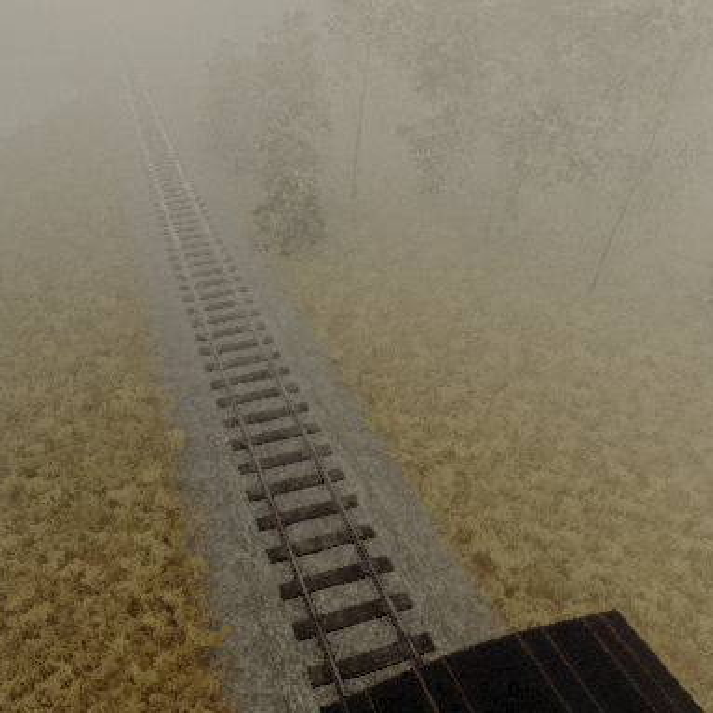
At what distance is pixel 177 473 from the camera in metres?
15.1

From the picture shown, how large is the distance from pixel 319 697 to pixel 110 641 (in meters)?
4.75

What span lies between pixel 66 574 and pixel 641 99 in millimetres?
22563

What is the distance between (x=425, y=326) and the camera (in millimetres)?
22141

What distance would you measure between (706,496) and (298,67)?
2576 centimetres

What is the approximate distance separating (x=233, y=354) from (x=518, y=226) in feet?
44.9

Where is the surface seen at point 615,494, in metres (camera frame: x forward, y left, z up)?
(15.52, -6.41, -3.58)

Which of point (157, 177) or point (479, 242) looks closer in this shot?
point (479, 242)

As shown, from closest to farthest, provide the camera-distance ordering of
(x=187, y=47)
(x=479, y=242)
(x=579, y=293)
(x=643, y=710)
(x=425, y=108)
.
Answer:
(x=643, y=710), (x=579, y=293), (x=479, y=242), (x=425, y=108), (x=187, y=47)

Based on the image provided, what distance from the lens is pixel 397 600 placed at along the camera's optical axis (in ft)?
38.9

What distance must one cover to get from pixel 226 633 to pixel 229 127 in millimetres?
33555

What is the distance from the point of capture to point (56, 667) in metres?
10.5

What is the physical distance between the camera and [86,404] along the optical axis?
18.0 m

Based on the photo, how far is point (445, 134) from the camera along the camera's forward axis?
32398 millimetres

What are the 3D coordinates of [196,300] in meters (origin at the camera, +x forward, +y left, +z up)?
(22.19, 6.04, 1.97)

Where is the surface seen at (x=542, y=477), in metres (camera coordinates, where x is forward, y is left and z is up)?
(15.44, -4.62, -3.16)

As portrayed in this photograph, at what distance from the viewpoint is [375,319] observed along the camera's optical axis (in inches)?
883

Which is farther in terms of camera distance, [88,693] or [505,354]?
[505,354]

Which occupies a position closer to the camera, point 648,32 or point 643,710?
point 643,710

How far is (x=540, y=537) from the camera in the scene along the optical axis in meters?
13.9

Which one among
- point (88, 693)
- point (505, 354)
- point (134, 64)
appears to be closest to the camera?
point (88, 693)
